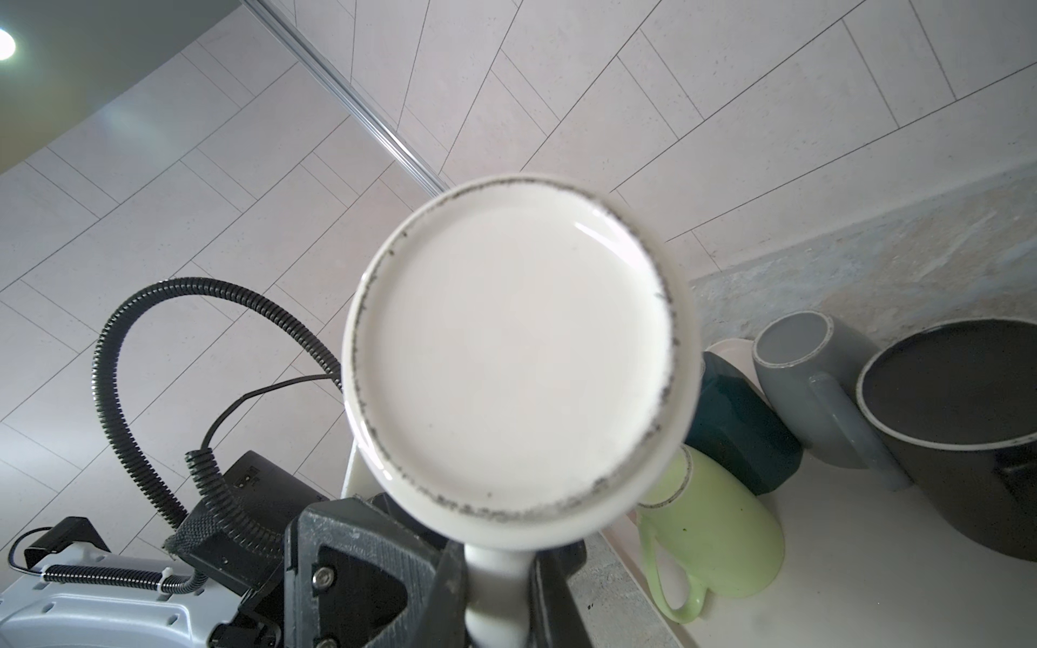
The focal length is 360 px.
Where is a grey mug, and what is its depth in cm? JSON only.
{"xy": [812, 354], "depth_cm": 24.7}
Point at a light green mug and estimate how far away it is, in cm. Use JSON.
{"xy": [700, 514], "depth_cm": 25.9}
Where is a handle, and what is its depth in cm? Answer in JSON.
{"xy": [826, 387], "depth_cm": 24.4}
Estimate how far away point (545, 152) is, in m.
0.63
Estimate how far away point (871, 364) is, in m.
0.22
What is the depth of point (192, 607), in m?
0.25
